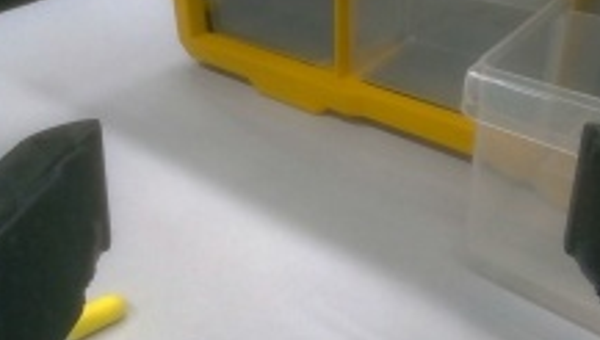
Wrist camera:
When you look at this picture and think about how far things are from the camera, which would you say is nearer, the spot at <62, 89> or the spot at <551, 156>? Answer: the spot at <551, 156>
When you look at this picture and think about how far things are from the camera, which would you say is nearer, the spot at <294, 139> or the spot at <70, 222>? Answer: the spot at <70, 222>
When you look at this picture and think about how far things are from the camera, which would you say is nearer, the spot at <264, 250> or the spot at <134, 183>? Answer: the spot at <264, 250>
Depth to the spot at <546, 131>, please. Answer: 16.9 centimetres
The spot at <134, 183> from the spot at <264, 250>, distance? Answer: 8.7 centimetres
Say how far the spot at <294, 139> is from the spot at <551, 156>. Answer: 17.9 centimetres
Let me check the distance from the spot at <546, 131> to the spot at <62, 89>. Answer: 33.4 centimetres
